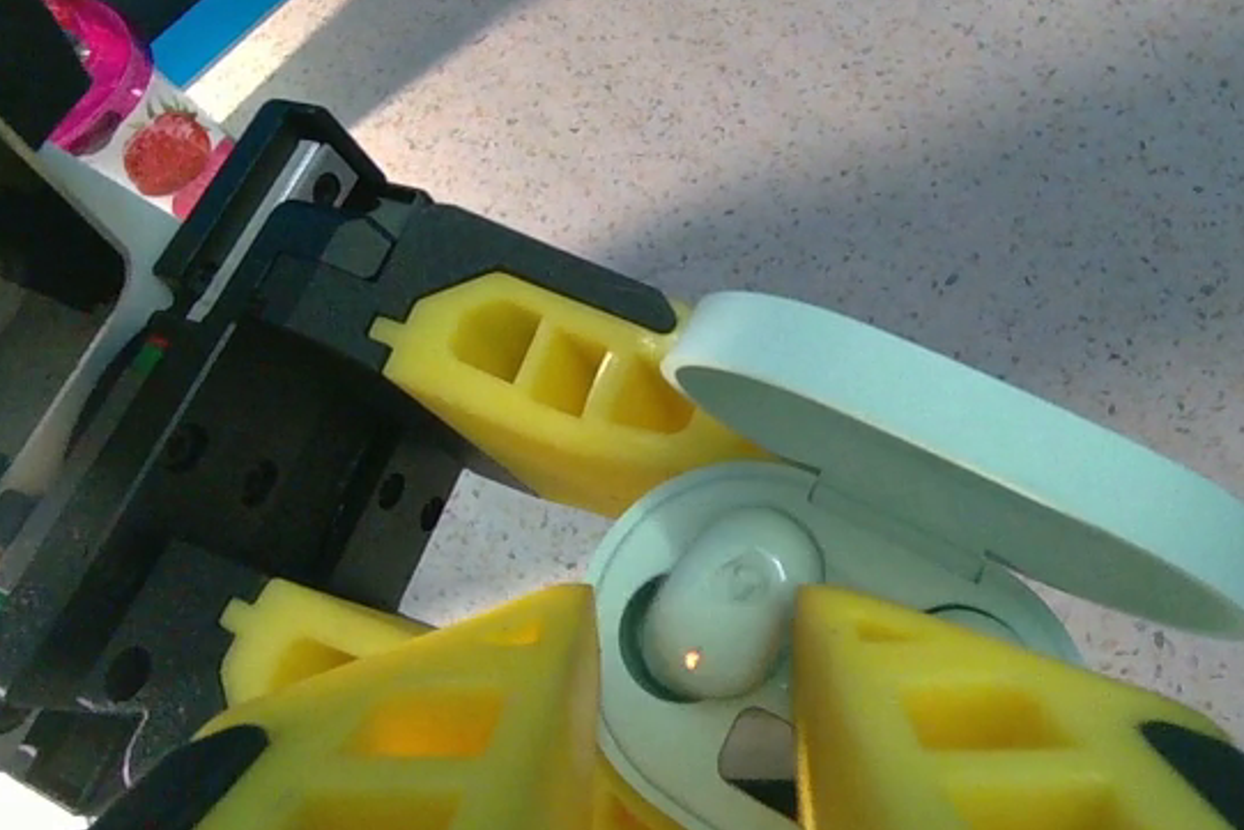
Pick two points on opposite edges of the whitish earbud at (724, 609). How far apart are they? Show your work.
Physical span: about 2.2 cm
Opposite edges: (679, 694), (777, 514)
Apparent span = sqrt((777 - 679)^2 + (694 - 514)^2) = 205 px
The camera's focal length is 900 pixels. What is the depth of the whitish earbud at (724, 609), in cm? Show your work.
Distance from the camera = focal length * physical span / apparent span = 900 * 2.2 / 205 = 9.7 cm
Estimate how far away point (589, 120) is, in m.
0.420
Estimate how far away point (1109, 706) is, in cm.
6.5
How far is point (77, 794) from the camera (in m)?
0.119
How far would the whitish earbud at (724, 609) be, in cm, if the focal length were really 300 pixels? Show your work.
Distance from the camera = focal length * physical span / apparent span = 300 * 2.2 / 205 = 3.2 cm
